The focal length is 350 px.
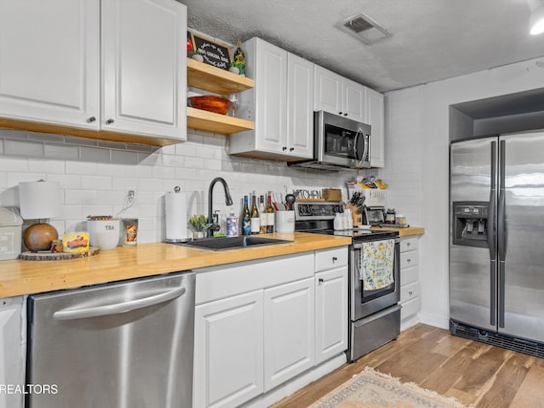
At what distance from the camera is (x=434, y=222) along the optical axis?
11.6 feet

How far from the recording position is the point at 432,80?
3529 mm

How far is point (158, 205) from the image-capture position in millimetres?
2278

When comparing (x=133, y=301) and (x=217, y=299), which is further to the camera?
(x=217, y=299)

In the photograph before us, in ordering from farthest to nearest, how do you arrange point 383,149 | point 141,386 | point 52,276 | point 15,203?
point 383,149
point 15,203
point 141,386
point 52,276

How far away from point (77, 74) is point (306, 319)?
6.14ft

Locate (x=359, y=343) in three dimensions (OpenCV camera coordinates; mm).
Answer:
(677, 1072, 2644)

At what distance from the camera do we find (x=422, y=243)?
3607 millimetres

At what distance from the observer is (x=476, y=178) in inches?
120

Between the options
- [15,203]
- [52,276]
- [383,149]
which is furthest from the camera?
[383,149]

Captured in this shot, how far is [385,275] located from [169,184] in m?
1.85

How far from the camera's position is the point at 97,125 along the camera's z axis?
5.61 ft

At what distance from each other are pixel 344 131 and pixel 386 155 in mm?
1001

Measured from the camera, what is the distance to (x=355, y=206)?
345 centimetres

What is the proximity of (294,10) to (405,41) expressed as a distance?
984 millimetres

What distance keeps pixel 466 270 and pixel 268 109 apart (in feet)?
7.55

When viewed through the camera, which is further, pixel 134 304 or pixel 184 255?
pixel 184 255

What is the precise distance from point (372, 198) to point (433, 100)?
1186 mm

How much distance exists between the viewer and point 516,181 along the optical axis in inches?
111

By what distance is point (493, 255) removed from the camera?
293cm

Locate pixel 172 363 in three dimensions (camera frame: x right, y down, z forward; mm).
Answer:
(-440, 707, 1538)

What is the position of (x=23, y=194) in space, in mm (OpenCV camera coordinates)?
(-1199, -46, 1687)

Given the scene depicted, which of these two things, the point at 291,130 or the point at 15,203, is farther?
the point at 291,130
